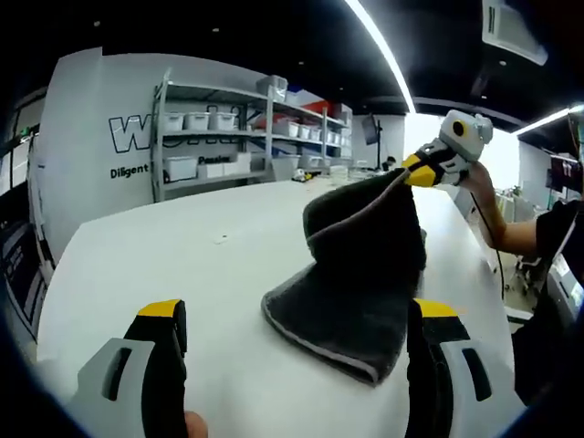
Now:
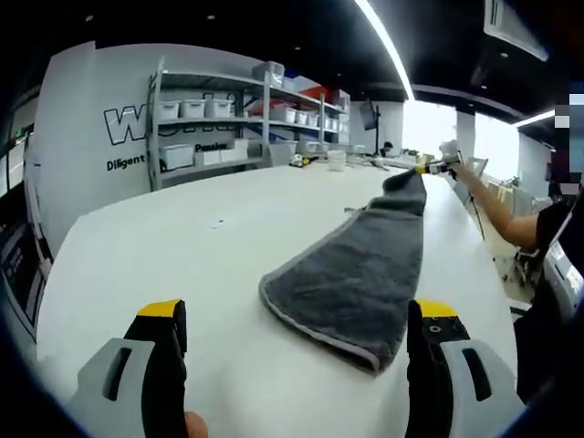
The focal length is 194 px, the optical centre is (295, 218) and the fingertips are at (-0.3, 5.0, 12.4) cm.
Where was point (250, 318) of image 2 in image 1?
[252, 332]
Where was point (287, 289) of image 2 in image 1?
[288, 305]
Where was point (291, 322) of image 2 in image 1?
[293, 337]
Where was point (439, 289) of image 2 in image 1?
[438, 297]
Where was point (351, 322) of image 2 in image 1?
[351, 337]
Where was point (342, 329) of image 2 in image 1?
[342, 344]
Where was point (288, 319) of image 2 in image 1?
[290, 335]
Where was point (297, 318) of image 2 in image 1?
[299, 334]
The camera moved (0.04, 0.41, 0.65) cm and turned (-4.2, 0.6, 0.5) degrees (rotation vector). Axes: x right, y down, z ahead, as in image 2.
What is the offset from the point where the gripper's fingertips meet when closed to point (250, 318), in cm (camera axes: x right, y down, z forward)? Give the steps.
Same point in image 1: (252, 332)
Lens distortion: too large to triangulate
Depth ≈ 18.0 cm
Right of the camera ≈ -4.8 cm
Down from the camera ≈ 10.4 cm
Offset = (right, down, depth) − fingertips = (-4.8, 10.4, 18.0) − (-0.3, 5.0, 12.4) = (-4.5, 5.4, 5.6) cm
If I closed now, would that point be between the fingertips? no
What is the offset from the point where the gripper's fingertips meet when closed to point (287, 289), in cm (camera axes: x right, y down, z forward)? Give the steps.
Same point in image 1: (288, 305)
Lens distortion: small
Corrected for the turn = (288, 305) rotated by (4.2, -0.6, -0.5) degrees = (287, 289)
Shift in x = 287 − 287 = 0 px, too small to triangulate
Depth ≈ 21.5 cm
Right of the camera ≈ -1.0 cm
Down from the camera ≈ 8.2 cm
Offset = (right, down, depth) − fingertips = (-1.0, 8.2, 21.5) − (-0.3, 5.0, 12.4) = (-0.7, 3.2, 9.1) cm
If I closed now, would that point be between the fingertips? no
